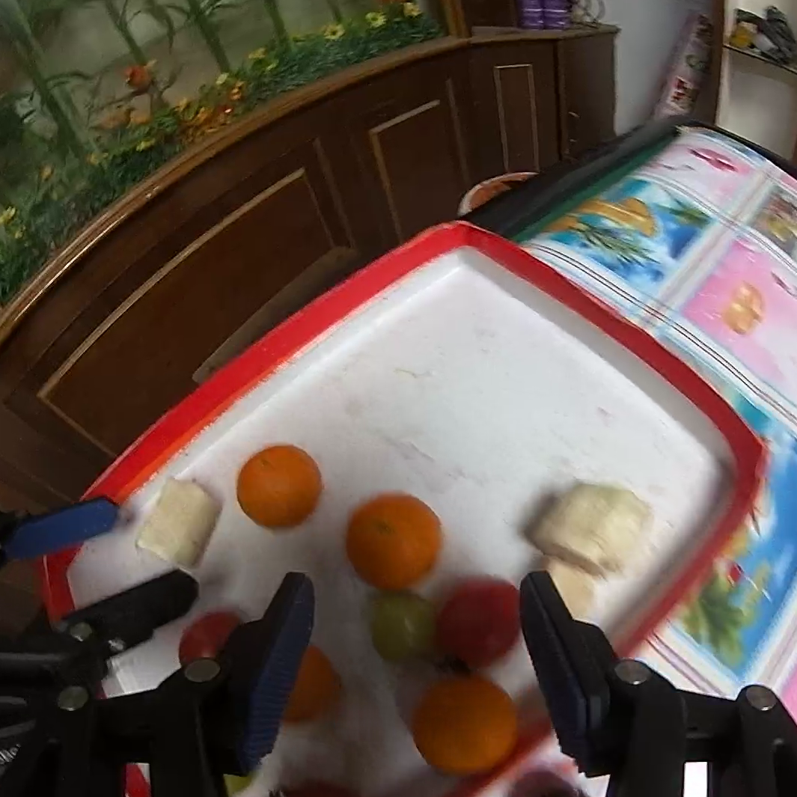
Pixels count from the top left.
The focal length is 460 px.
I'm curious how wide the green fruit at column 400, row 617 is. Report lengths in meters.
0.023
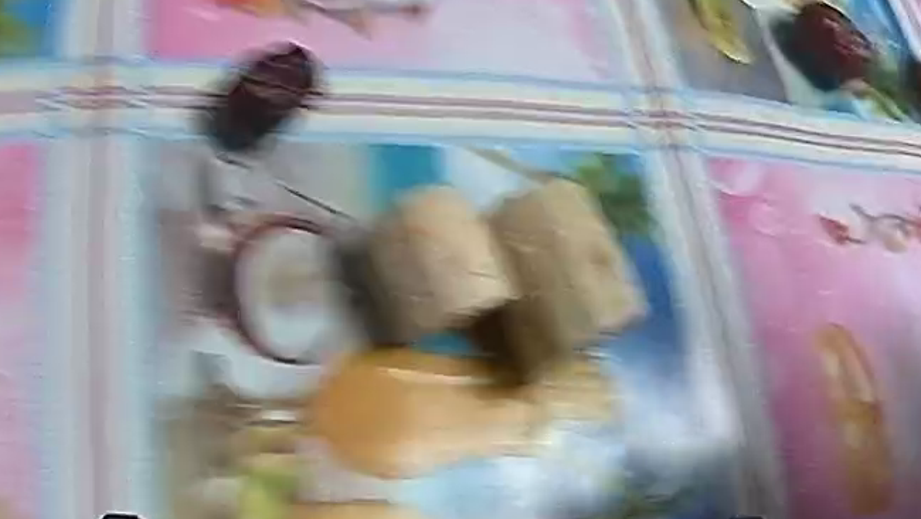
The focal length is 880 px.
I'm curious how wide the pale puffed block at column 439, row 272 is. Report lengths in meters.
0.025
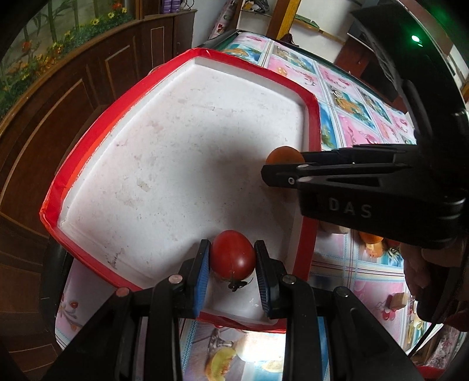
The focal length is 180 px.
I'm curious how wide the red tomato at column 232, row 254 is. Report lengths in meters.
0.028
